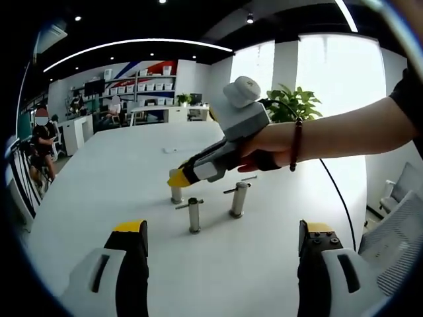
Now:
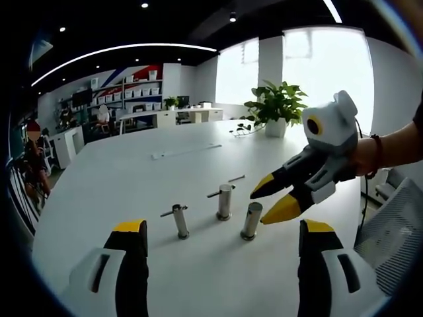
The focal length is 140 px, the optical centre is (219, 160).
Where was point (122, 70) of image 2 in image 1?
[136, 63]
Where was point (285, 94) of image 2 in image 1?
[299, 99]
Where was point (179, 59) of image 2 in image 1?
[194, 57]
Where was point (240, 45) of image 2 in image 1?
[256, 47]
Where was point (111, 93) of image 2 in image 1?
[124, 85]
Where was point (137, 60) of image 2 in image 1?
[151, 54]
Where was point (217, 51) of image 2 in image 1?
[232, 51]
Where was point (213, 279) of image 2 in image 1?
[222, 276]
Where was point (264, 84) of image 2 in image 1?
[279, 88]
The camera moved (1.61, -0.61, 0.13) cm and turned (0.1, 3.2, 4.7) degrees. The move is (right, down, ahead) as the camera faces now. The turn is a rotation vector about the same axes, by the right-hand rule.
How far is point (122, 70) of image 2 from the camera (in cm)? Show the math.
Same point in image 1: (136, 63)
Lens distortion: too large to triangulate
Estimated depth ≈ 350.5 cm
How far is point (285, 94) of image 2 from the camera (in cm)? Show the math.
Same point in image 1: (299, 99)
Lens distortion: too large to triangulate
Estimated depth ≈ 72.4 cm
